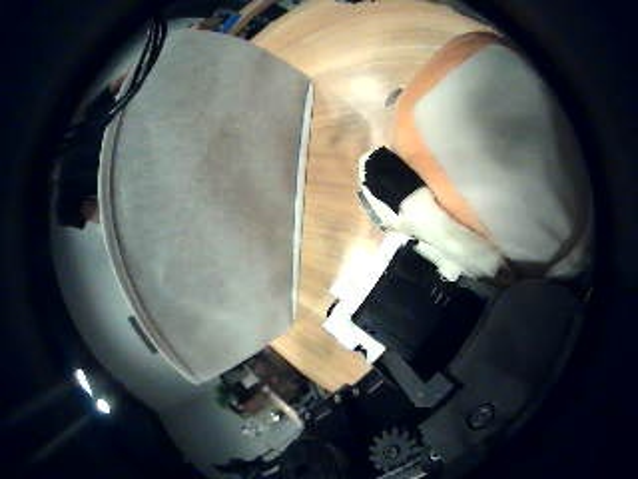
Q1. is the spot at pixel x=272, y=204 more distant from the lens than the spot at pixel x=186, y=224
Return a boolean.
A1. True

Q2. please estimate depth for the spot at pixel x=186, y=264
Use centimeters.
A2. Approximately 7.7 centimetres.

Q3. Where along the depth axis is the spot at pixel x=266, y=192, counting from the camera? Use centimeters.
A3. Approximately 11.5 centimetres.

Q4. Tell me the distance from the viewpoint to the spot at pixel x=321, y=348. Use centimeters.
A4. Approximately 18.3 centimetres.

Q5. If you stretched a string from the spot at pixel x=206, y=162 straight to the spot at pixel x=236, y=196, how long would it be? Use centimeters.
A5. Approximately 3.0 centimetres.

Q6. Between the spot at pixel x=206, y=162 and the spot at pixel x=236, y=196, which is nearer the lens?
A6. The spot at pixel x=206, y=162.

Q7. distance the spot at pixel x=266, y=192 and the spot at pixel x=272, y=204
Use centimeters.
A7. Approximately 1.2 centimetres.

